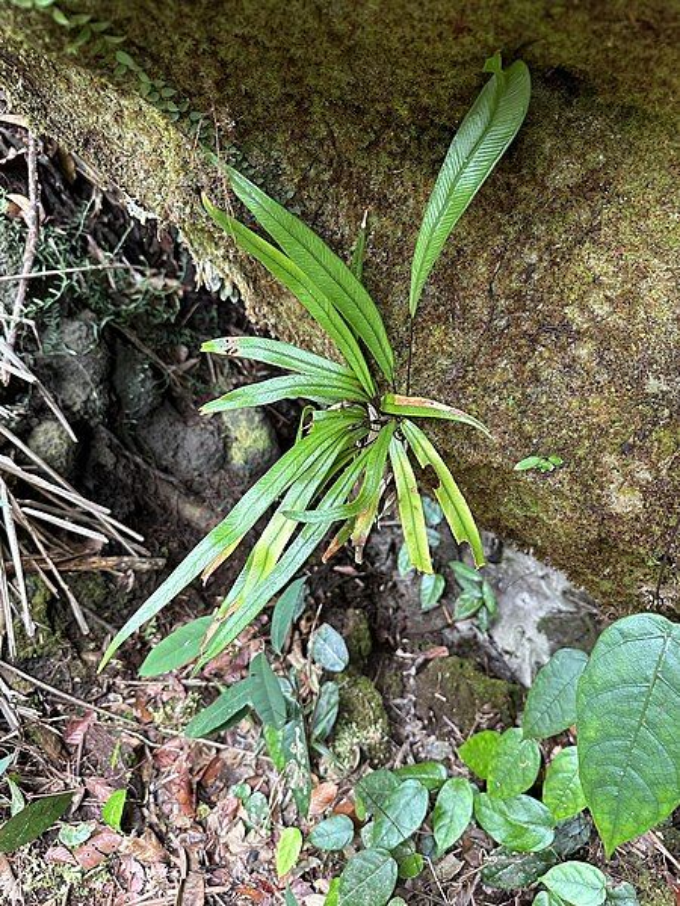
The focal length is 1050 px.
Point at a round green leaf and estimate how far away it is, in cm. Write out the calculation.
Pixel: (553, 695)
Endpoints: (535, 737), (574, 648)
Apparent size = sqrt((574 - 535)**2 + (737 - 648)**2) = 97 px
Actual size ~ 7.8 cm
Distance = focal length * actual size / apparent size = 1050 * 7.8 / 97 = 84.4 cm
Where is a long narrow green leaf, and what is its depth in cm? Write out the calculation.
Pixel: (470, 163)
Endpoints: (410, 308), (519, 61)
Apparent size = sqrt((519 - 410)**2 + (308 - 61)**2) = 270 px
Actual size ~ 18.2 cm
Distance = focal length * actual size / apparent size = 1050 * 18.2 / 270 = 70.8 cm
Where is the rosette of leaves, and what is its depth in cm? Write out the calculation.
Pixel: (343, 390)
Endpoints: (203, 662), (497, 55)
Apparent size = sqrt((497 - 203)**2 + (662 - 55)**2) = 674 px
Actual size ~ 50.5 cm
Distance = focal length * actual size / apparent size = 1050 * 50.5 / 674 = 78.7 cm
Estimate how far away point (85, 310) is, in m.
1.026
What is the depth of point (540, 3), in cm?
63.0
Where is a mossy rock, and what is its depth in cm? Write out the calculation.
Pixel: (463, 695)
Endpoints: (416, 686), (519, 704)
Apparent size = sqrt((519 - 416)**2 + (704 - 686)**2) = 105 px
Actual size ~ 10.2 cm
Distance = focal length * actual size / apparent size = 1050 * 10.2 / 105 = 102.0 cm
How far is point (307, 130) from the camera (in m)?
0.767
